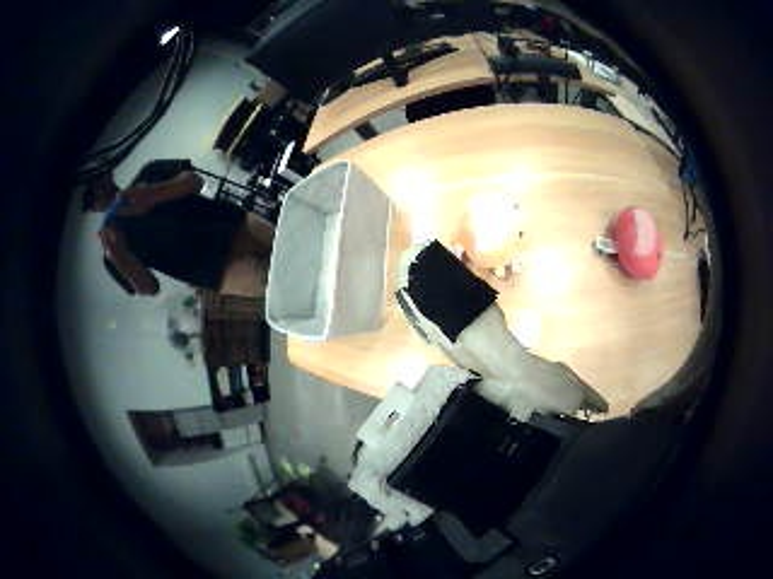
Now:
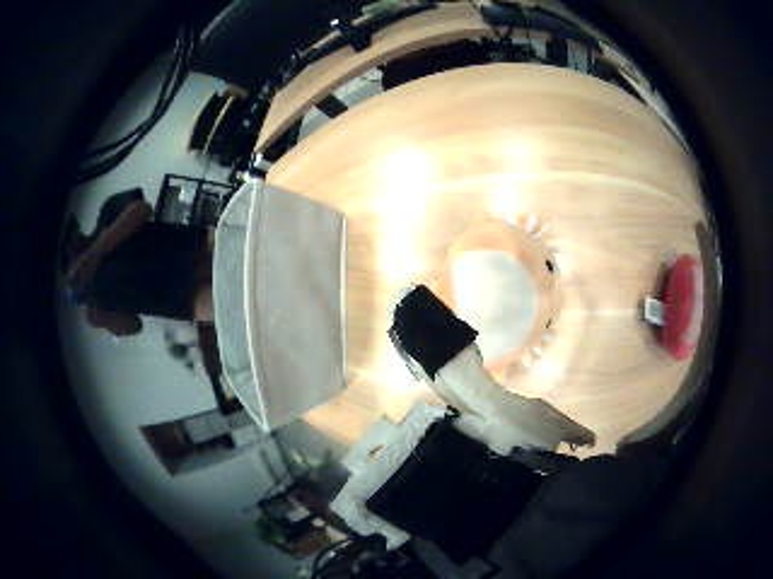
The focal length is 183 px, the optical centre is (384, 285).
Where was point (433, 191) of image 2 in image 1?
[452, 187]
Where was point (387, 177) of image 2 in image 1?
[422, 178]
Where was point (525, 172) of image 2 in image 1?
[507, 175]
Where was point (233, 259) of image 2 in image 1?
[293, 226]
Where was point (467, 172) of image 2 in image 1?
[472, 176]
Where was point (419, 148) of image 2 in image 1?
[442, 162]
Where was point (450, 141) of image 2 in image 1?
[462, 158]
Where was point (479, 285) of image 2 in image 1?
[482, 213]
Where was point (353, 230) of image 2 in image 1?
[397, 211]
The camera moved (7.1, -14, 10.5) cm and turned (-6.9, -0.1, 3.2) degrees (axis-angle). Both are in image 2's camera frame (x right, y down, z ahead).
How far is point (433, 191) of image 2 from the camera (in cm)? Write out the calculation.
Match in image 1: (452, 187)
Lens distortion: too large to triangulate
Depth ≈ 22.6 cm
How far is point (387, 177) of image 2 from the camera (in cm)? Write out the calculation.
Match in image 1: (422, 178)
Lens distortion: too large to triangulate
Depth ≈ 26.2 cm
